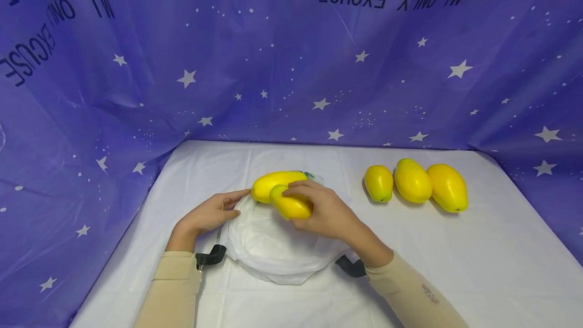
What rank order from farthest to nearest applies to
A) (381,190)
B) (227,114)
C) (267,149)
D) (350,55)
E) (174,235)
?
1. (267,149)
2. (227,114)
3. (381,190)
4. (350,55)
5. (174,235)

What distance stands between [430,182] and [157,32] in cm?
65.5

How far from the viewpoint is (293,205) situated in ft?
1.318

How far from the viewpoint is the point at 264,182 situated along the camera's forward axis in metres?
0.510

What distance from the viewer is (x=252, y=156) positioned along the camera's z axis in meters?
0.657

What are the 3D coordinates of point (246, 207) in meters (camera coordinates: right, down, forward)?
(-0.111, 0.115, 0.514)

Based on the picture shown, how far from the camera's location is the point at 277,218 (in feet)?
1.695

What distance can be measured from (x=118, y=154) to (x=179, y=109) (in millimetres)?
169

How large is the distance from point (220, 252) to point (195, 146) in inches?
15.16

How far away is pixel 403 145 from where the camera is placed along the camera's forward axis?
0.675 m

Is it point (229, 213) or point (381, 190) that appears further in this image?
point (381, 190)

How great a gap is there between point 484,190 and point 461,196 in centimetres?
14.7

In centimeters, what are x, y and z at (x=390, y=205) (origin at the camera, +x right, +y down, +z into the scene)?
(25.2, 11.9, 54.9)

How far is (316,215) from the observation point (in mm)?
358

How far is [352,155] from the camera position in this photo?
66.8 centimetres

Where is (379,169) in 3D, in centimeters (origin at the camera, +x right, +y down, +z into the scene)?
(22.5, 1.5, 55.6)

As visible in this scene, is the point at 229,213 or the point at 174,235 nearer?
the point at 174,235

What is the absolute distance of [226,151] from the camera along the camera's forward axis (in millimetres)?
658

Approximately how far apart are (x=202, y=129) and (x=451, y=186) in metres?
0.706

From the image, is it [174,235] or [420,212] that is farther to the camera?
[420,212]

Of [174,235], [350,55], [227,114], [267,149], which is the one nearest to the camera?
[174,235]

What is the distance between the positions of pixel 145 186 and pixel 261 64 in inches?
17.48

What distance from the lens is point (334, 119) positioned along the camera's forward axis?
59.2 cm
